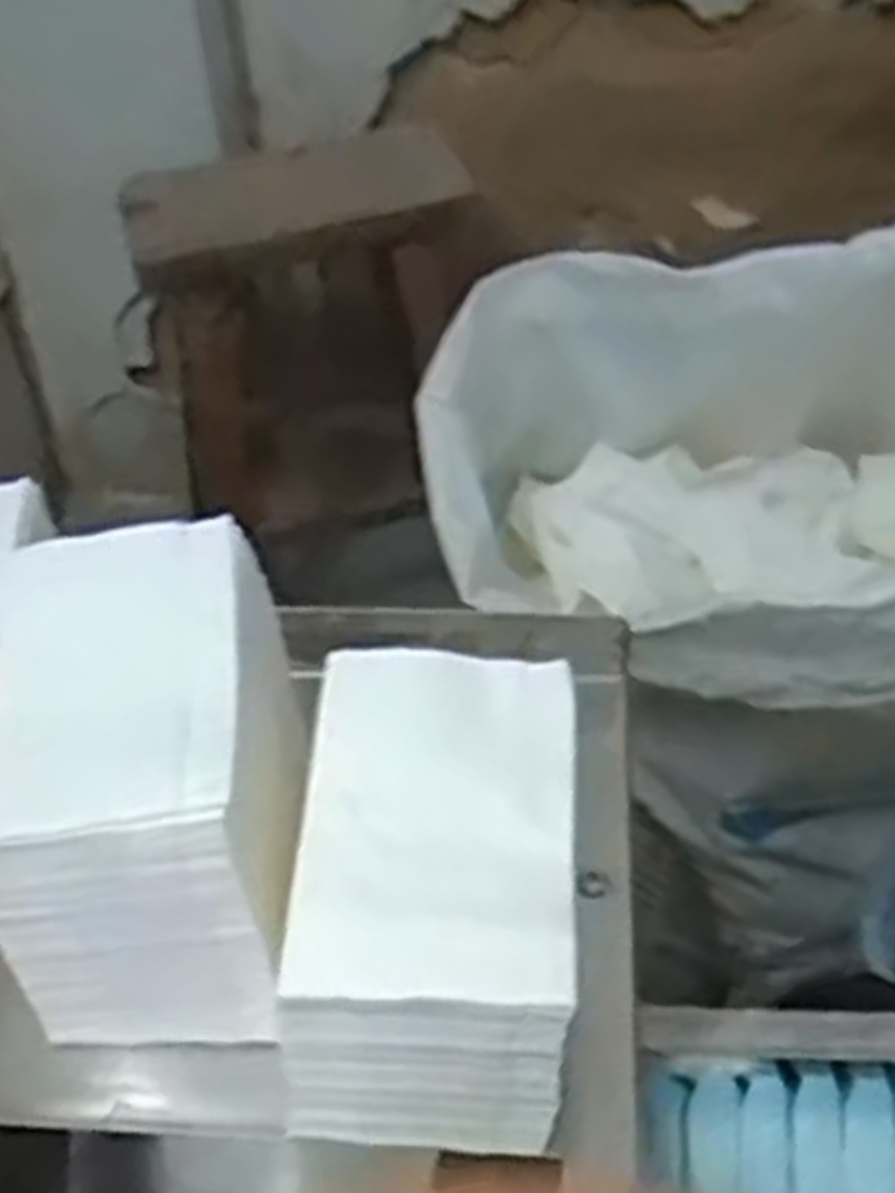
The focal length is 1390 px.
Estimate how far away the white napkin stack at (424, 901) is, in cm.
36.3
